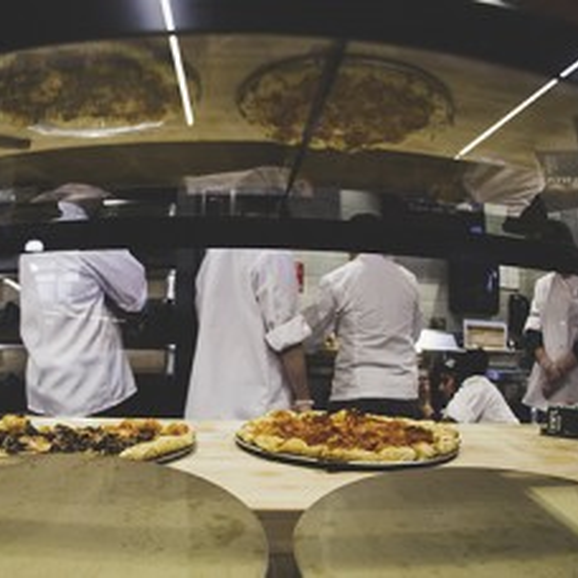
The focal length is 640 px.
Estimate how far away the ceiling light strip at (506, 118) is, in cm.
51.7
